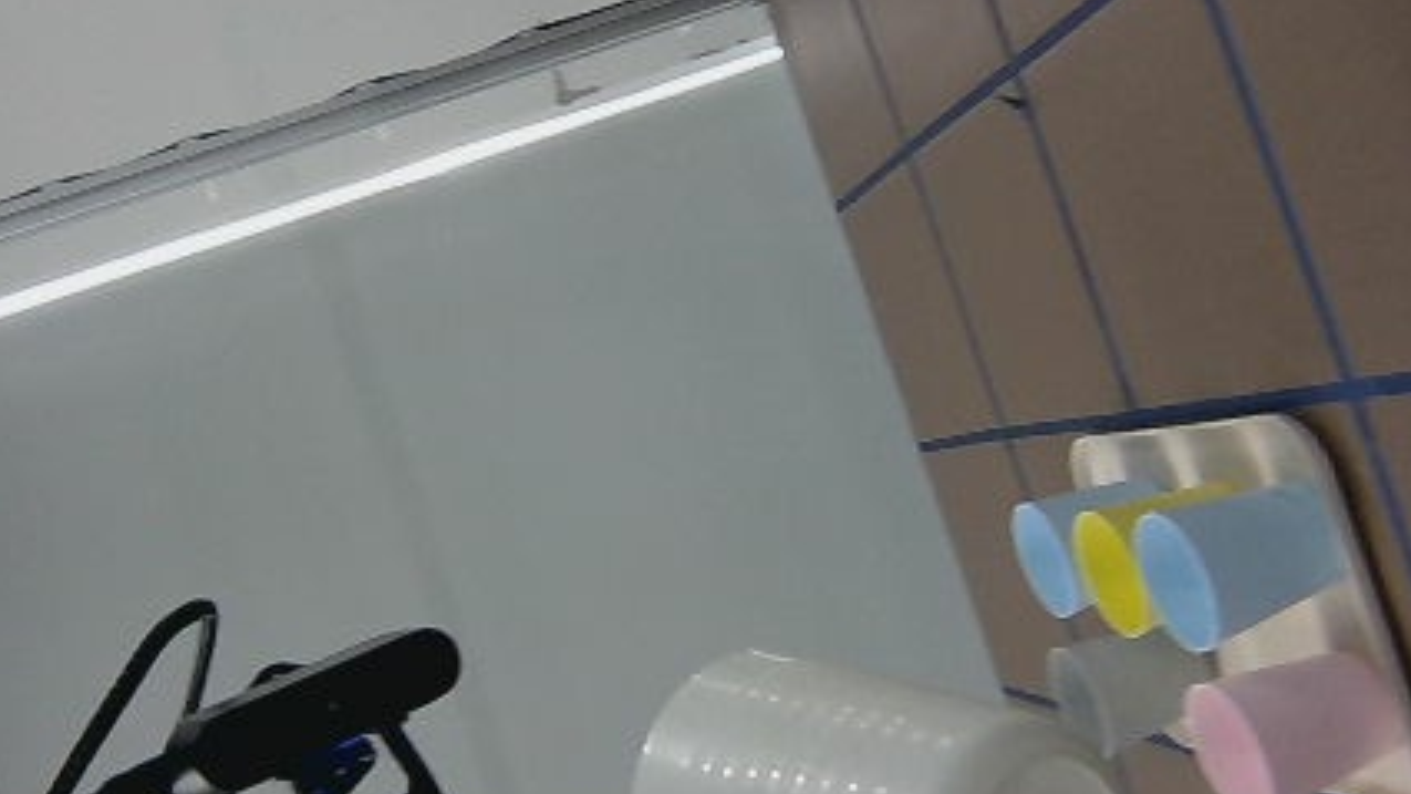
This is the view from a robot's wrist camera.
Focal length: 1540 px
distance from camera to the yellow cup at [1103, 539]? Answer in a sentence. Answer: That's 0.900 metres.
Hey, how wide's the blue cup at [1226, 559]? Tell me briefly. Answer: Somewhere near 0.061 metres.
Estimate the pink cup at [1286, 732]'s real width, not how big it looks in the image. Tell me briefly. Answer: Somewhere near 0.062 metres.
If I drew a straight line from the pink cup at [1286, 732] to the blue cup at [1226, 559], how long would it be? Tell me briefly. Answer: Close to 0.093 metres.
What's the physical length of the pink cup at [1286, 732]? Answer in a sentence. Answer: I'd say 0.105 metres.
